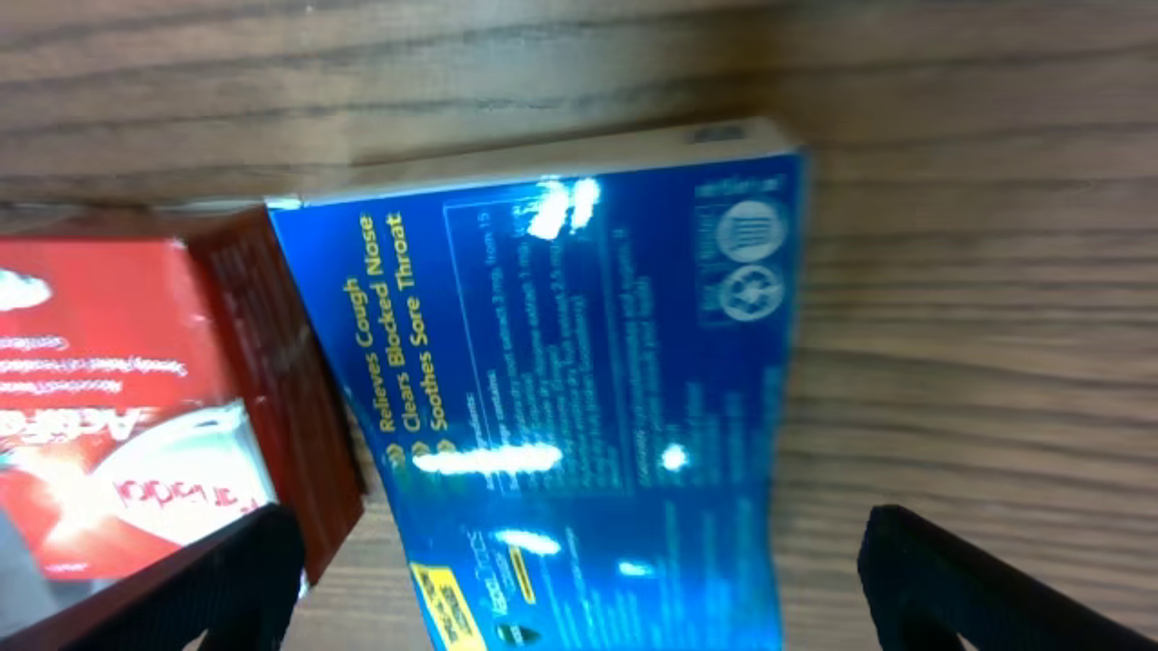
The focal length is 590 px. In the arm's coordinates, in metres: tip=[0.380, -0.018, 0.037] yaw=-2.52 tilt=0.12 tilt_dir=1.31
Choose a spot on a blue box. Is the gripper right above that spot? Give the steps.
Blue box: pixel (549, 283)
Going straight down, the gripper lands at: (580, 480)
Gap right in the picture ≈ -0.005 m
Gap up in the picture ≈ 0.038 m
Picture right, in the arm's axes = (cos(yaw), sin(yaw)) = (cos(-2.52), sin(-2.52)) = (-0.813, -0.582)
Picture up, in the arm's axes = (-sin(yaw), cos(yaw)) = (0.582, -0.813)
Move = gap right × picture right + gap up × picture up = -0.005 × (-0.813, -0.582) + 0.038 × (0.582, -0.813) = (0.026, -0.028) m
Target = tip + move = (0.380, -0.018) + (0.026, -0.028) = (0.406, -0.046) m
Length of the move = √(0.026² + (-0.028)²) = 0.038 m
Lined up (within 0.02 m)? 0.038 ≥ 0.02, so no
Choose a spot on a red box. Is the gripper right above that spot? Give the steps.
Red box: pixel (174, 425)
Going straight down, the gripper lands at: (580, 480)
Gap right in the picture ≈ -0.081 m
Gap up in the picture ≈ 0.002 m
Picture right, in the arm's axes = (cos(yaw), sin(yaw)) = (cos(-2.52), sin(-2.52)) = (-0.813, -0.582)
Picture up, in the arm's axes = (-sin(yaw), cos(yaw)) = (0.582, -0.813)
Move = gap right × picture right + gap up × picture up = -0.081 × (-0.813, -0.582) + 0.002 × (0.582, -0.813) = (0.067, 0.046) m
Target = tip + move = (0.380, -0.018) + (0.067, 0.046) = (0.447, 0.028) m
Length of the move = √(0.067² + 0.046²) = 0.081 m
Lined up (within 0.02 m)? 0.081 ≥ 0.02, so no
